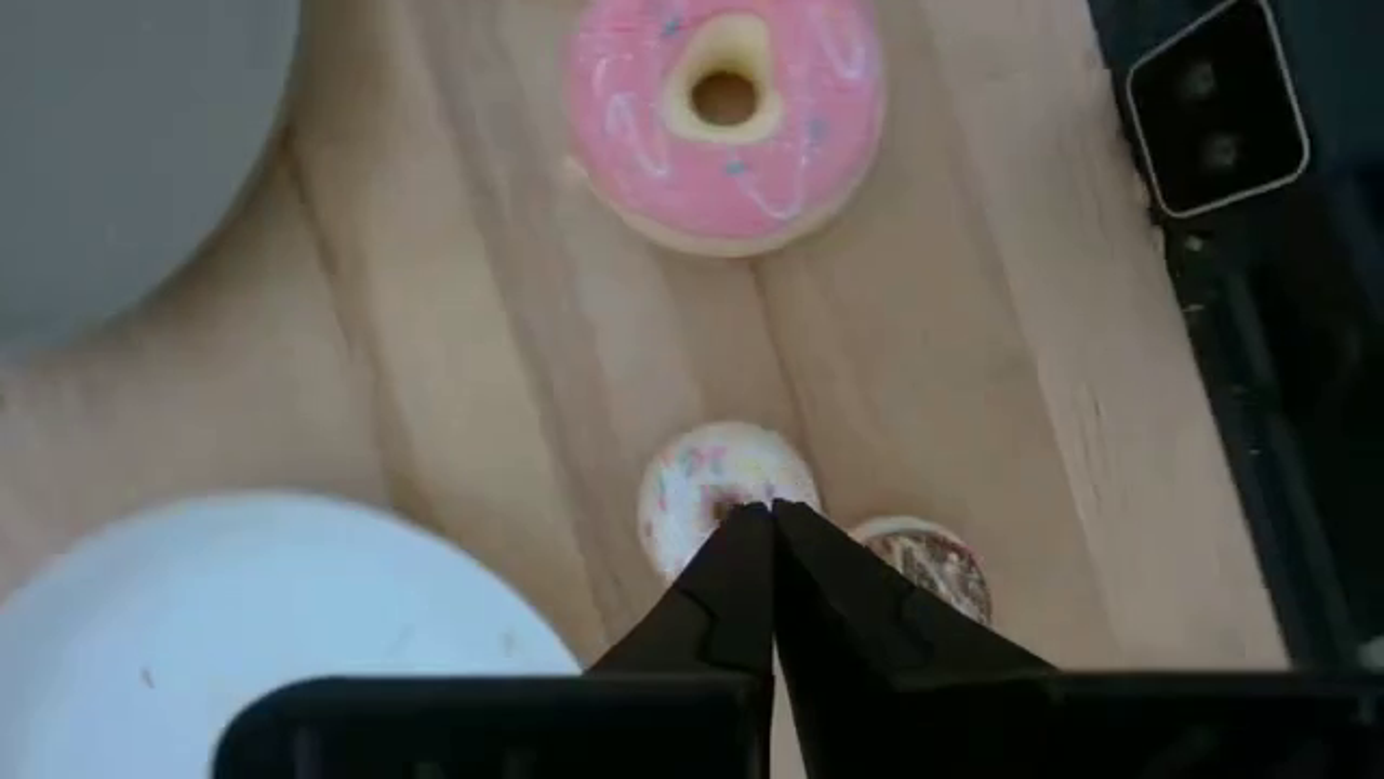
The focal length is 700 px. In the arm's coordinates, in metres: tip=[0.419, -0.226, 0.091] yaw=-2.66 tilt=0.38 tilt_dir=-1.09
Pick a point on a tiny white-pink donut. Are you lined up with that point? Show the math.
Tiny white-pink donut: pixel (719, 481)
Going straight down, the gripper lands at: (737, 480)
Gap right in the image ≈ -0.005 m
Gap up in the image ≈ -0.001 m
Image right, in the arm's axes = (cos(yaw), sin(yaw)) = (cos(-2.66), sin(-2.66)) = (-0.886, -0.463)
Image up, in the arm's axes = (-sin(yaw), cos(yaw)) = (0.463, -0.886)
Move = gap right · image right + gap up · image up = -0.005 · (-0.886, -0.463) + (-0.001) · (0.463, -0.886) = (0.004, 0.003) m
Target = tip + move = (0.419, -0.226) + (0.004, 0.003) = (0.423, -0.223) m
Distance to move = √(0.004² + 0.003²) = 0.005 m
Lined up (within 0.02 m)? 0.005 < 0.02, so yes
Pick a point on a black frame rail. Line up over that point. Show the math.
Black frame rail: pixel (1276, 390)
Going straight down, the gripper lands at: (737, 480)
Gap right in the image ≈ 0.151 m
Gap up in the image ≈ 0.024 m
Image right, in the arm's axes = (cos(yaw), sin(yaw)) = (cos(-2.66), sin(-2.66)) = (-0.886, -0.463)
Image up, in the arm's axes = (-sin(yaw), cos(yaw)) = (0.463, -0.886)
Move = gap right · image right + gap up · image up = 0.151 · (-0.886, -0.463) + 0.024 · (0.463, -0.886) = (-0.123, -0.091) m
Target = tip + move = (0.419, -0.226) + (-0.123, -0.091) = (0.296, -0.317) m
Distance to move = √((-0.123)² + (-0.091)²) = 0.153 m
Lined up before the move (within 0.02 m)? 0.153 ≥ 0.02, so no
